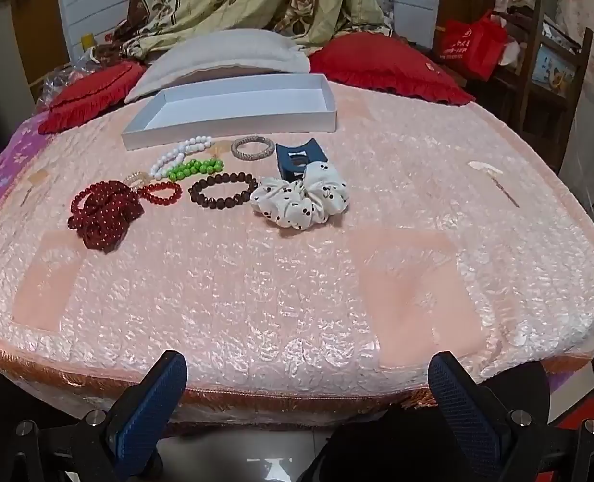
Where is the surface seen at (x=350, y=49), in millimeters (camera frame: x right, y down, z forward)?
(124, -470, 605)

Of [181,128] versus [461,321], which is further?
[181,128]

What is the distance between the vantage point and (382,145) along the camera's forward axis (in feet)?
1.281

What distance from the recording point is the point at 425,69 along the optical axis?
1.774ft

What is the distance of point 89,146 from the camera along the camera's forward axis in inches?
17.75

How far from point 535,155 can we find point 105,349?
677 mm

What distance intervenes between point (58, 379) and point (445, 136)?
2.002 ft

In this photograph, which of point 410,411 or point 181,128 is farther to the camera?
point 181,128

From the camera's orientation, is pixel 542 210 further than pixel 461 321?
Yes

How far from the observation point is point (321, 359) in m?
0.196

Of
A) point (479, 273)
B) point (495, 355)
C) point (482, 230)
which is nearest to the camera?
point (495, 355)

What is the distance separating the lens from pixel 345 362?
195 millimetres

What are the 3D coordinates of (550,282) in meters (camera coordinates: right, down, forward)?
(0.273, 0.035, 0.231)

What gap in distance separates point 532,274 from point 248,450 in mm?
596

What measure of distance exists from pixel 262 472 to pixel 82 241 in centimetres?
53.8

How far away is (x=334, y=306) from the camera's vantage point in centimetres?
22.2

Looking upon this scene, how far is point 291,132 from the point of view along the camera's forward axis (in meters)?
0.417

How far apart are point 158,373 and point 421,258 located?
0.769 ft

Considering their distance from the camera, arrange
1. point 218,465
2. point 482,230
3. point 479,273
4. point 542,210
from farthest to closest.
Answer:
point 218,465, point 542,210, point 482,230, point 479,273

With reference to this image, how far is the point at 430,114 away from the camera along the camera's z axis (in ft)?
1.619

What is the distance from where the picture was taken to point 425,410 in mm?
196

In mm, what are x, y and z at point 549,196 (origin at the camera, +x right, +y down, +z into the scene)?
(395, -84, 339)

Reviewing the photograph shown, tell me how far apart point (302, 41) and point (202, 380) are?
3.964 ft
